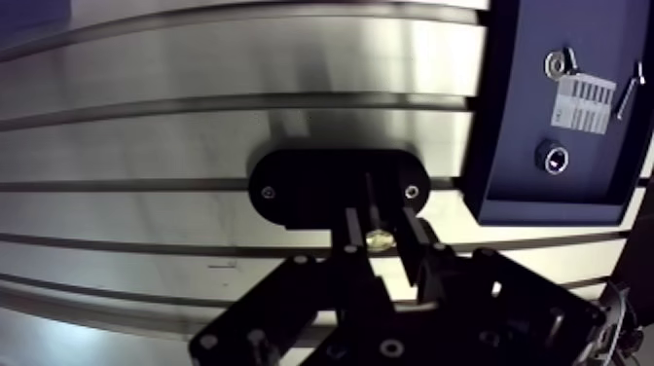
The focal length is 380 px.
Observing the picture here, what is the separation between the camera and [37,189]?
22.7 centimetres

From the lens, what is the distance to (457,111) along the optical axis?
0.197m

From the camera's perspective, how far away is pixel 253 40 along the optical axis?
18.2cm

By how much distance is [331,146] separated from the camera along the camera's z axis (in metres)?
0.208

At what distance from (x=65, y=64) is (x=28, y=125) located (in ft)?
0.203

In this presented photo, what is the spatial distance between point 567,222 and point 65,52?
0.330 m

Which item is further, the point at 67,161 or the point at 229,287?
the point at 229,287

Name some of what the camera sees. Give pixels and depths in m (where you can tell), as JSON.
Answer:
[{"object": "blue tray", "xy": [505, 117]}, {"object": "black oval holder", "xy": [301, 190], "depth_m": 0.206}]

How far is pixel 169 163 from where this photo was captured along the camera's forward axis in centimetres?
21.4

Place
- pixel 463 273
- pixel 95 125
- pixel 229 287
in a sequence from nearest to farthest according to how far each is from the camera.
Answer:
pixel 463 273 → pixel 95 125 → pixel 229 287

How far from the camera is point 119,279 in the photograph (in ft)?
0.851

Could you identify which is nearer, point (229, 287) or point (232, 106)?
point (232, 106)

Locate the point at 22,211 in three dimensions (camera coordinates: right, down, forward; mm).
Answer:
(-234, 20, 234)

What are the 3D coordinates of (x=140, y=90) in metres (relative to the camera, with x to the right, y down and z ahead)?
(-0.099, -0.055, 0.193)

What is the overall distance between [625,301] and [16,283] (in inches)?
23.97

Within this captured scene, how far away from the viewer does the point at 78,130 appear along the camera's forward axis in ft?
0.669

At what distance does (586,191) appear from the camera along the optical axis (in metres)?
0.210

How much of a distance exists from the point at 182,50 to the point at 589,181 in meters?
0.271
